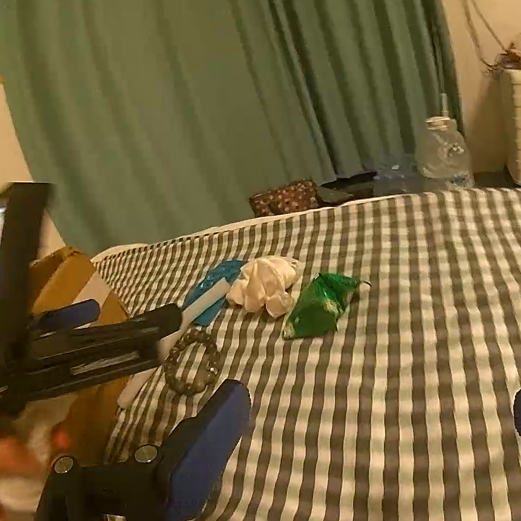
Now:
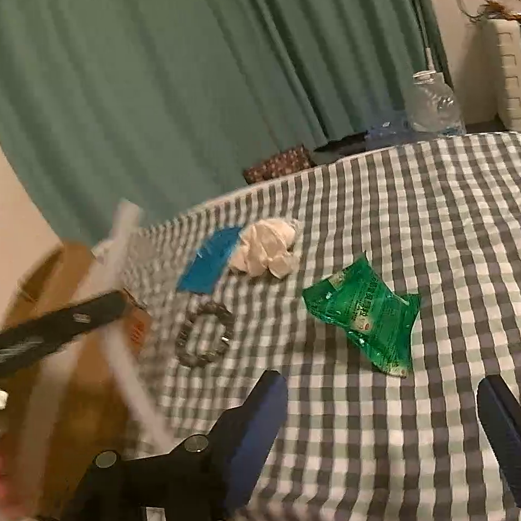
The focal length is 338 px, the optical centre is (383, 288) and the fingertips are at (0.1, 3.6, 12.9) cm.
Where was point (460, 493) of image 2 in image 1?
out of view
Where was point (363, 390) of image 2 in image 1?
[348, 440]
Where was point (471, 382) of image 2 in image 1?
[456, 443]
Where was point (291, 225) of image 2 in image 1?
[292, 266]
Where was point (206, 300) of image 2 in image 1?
[199, 329]
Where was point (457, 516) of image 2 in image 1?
out of view
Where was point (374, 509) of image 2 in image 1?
out of view
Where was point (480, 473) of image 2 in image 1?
out of view
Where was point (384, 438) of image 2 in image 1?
[365, 489]
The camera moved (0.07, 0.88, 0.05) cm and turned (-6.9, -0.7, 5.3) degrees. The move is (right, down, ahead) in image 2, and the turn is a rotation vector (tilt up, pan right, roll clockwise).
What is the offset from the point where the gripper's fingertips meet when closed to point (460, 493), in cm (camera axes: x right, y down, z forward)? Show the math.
Match in image 1: out of view, so can't triangulate
Depth by eye ≈ 15.2 cm
Right of the camera ≈ 4.1 cm
Down from the camera ≈ 10.9 cm
From the fingertips = (right, down, depth) − fingertips = (4.1, 10.9, 15.2) − (0.1, 3.6, 12.9) = (4.0, 7.3, 2.3) cm
Between the fingers? no
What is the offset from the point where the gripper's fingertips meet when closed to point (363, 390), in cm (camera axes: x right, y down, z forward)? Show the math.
Match in image 1: (348, 440)
Lens distortion: too large to triangulate
Depth by eye ≈ 21.3 cm
Right of the camera ≈ -1.2 cm
Down from the camera ≈ 6.6 cm
From the fingertips = (right, down, depth) − fingertips = (-1.2, 6.6, 21.3) − (0.1, 3.6, 12.9) = (-1.3, 3.0, 8.4) cm
Between the fingers? no
